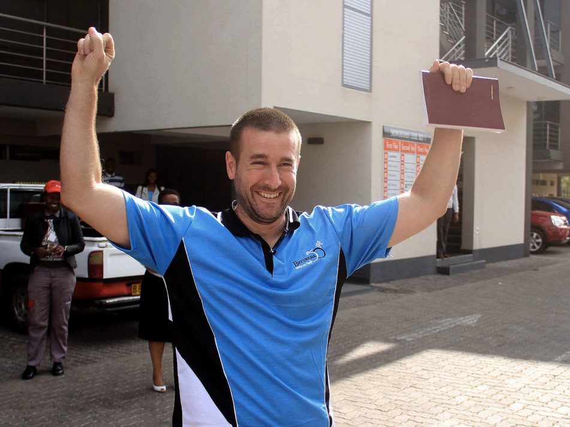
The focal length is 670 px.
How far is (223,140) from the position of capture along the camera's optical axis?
49.7 feet

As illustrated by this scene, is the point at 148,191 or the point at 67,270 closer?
the point at 67,270

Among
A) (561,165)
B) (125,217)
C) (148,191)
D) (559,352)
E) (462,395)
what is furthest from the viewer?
(561,165)

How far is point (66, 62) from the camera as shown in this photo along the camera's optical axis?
1180 cm

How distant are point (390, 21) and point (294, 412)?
39.2 feet

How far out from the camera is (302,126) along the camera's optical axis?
44.0 feet

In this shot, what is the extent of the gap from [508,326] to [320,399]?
7799 millimetres

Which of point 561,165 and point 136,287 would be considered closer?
point 136,287

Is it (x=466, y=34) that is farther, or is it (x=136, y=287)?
(x=466, y=34)

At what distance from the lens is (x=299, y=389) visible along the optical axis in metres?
2.13

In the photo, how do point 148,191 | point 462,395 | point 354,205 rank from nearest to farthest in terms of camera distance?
point 354,205 → point 462,395 → point 148,191

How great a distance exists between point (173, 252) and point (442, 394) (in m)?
4.69

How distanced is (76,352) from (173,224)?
609 cm

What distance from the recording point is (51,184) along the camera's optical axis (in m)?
7.09

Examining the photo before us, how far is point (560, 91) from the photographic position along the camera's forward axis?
16132 millimetres

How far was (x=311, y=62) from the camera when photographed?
11185 mm

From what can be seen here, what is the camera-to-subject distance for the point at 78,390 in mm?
6215

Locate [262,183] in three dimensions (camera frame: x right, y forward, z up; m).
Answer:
(-0.08, 2.22, 0.10)

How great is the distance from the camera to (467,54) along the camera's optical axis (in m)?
15.5

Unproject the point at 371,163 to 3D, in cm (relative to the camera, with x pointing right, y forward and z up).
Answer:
(160, 1243, 92)

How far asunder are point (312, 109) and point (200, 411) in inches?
371

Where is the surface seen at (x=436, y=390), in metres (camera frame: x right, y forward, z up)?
(1.43, 6.28, -1.67)

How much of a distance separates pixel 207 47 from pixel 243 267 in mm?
9234
